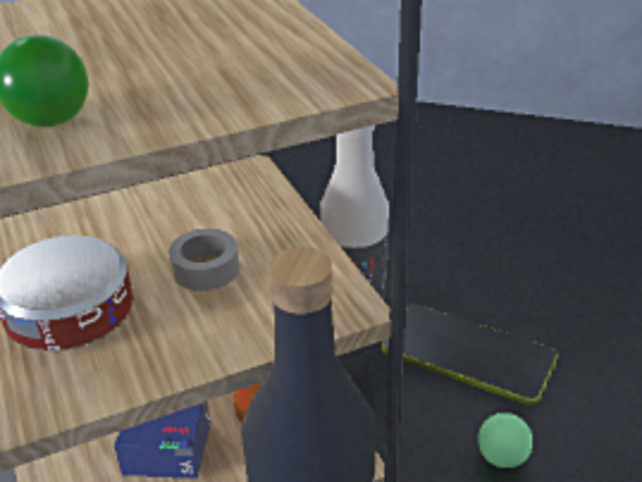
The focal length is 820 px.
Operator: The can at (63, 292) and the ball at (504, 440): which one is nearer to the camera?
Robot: The can is in front.
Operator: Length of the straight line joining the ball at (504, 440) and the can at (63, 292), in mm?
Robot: ~349 millimeters
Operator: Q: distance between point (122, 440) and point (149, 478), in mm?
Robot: Close to 41 millimeters.
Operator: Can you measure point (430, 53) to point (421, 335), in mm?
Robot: About 496 millimeters apart.
